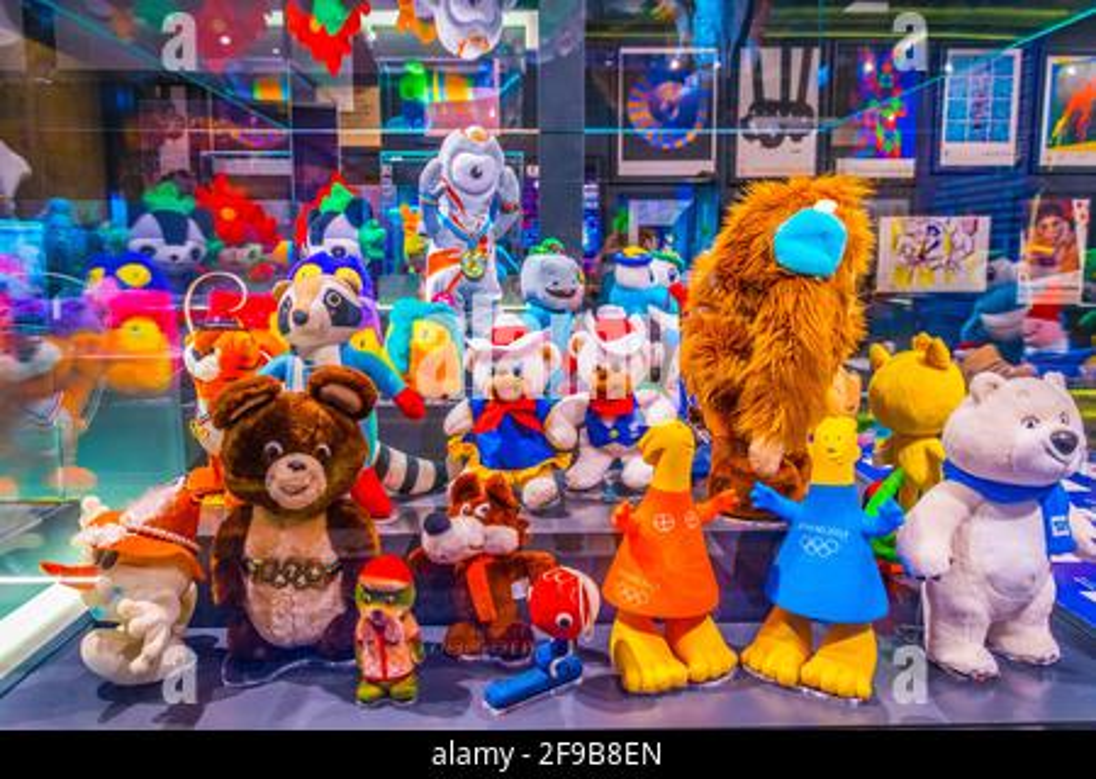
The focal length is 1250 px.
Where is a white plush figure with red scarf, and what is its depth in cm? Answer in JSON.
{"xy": [510, 412], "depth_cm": 155.0}
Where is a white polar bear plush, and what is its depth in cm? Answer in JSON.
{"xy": [610, 400], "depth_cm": 158.6}
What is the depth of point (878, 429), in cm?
153.6
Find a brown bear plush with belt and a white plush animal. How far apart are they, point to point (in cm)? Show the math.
Brown bear plush with belt: at (293, 514), depth ≈ 130.0 cm
White plush animal: at (137, 585), depth ≈ 127.6 cm
Gap across the image ≈ 16.9 cm
Depth gap = 130.0 − 127.6 = 2.4 cm
Total distance = √(gap across the image² + depth gap²) = √(16.9² + 2.4²) = 17.1 cm
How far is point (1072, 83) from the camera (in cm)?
147.8
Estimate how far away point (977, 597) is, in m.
1.31
